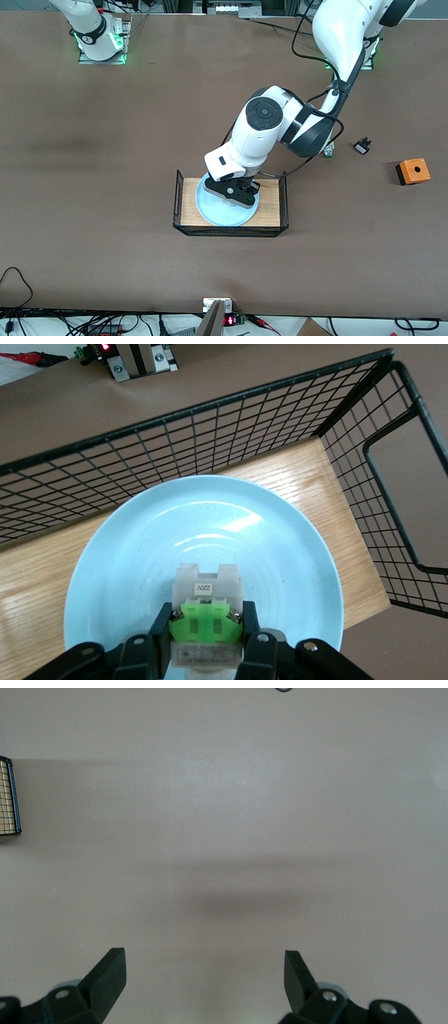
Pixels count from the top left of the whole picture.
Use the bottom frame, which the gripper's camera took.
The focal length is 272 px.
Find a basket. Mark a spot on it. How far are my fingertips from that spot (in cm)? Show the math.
Where the fingertips would meet: pixel (207, 955), depth ~ 16.4 cm
Basket: pixel (7, 796), depth ~ 55.4 cm
Ahead = object depth - fingertip depth = 55.4 - 16.4 = 39.0 cm
Right of the fingertips ~ -43.9 cm
Down from the fingertips ~ -18.4 cm
Total distance = sqrt(ahead**2 + right**2 + down**2) = sqrt(39.0**2 + (-43.9)**2 + (-18.4)**2) = 61.5 cm
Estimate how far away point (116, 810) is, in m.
0.574
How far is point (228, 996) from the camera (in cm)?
63.4
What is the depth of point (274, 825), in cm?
57.3
